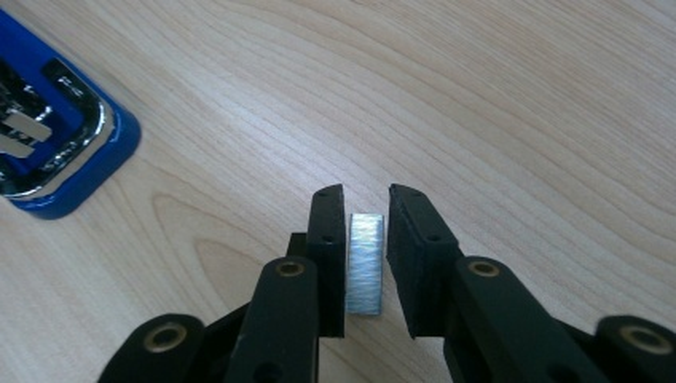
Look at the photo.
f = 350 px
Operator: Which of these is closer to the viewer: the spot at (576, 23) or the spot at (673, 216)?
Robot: spot at (673, 216)
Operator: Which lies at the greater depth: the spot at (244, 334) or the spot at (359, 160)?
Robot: spot at (359, 160)
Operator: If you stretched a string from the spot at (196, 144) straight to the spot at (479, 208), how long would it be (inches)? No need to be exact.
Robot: 5
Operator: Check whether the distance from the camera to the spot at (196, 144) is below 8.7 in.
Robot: Yep.
